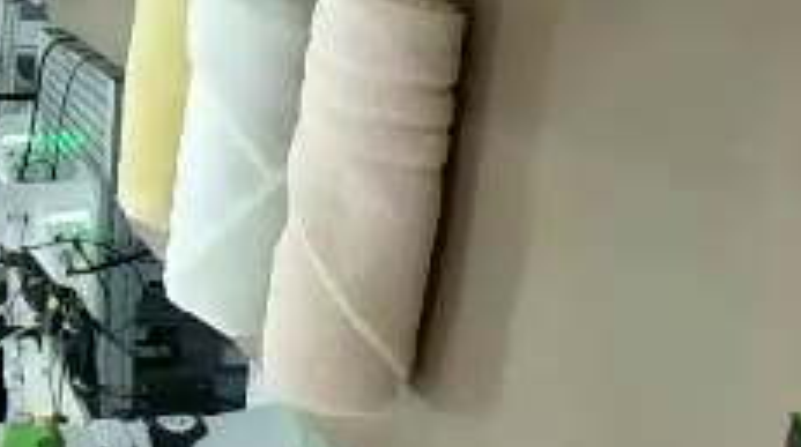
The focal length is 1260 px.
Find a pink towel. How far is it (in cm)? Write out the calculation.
Position in the image: (351, 265)
Edges: (289, 178), (439, 202)
Span in the image = sqrt((439 - 289)**2 + (202 - 178)**2) = 152 px
Actual span ~ 7.2 cm
Distance = focal length * actual span / span in the image = 1260 * 7.2 / 152 = 59.7 cm
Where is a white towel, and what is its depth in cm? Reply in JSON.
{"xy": [244, 19], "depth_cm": 70.2}
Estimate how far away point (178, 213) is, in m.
0.751
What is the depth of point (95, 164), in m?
2.362
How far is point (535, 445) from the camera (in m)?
0.514
